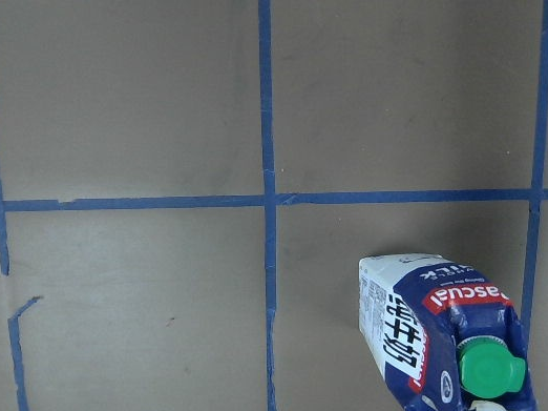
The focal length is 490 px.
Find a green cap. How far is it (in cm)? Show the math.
Pixel: (490, 370)
Opposite edges: (459, 367), (525, 367)
Span in the image = 525 − 459 = 66 px
Real span ≈ 3.6 cm
Distance from the camera = focal length × real span / span in the image = 490 × 3.6 / 66 = 26.7 cm
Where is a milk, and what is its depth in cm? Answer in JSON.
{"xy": [438, 341], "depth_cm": 28.2}
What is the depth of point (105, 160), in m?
0.432
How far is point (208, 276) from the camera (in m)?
0.453
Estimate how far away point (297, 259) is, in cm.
44.9
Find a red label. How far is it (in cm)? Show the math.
Pixel: (464, 296)
Opposite edges: (422, 302), (501, 292)
Span in the image = √((501 − 422)² + (302 − 292)²) = 80 px
Real span ≈ 4.6 cm
Distance from the camera = focal length × real span / span in the image = 490 × 4.6 / 80 = 28.2 cm
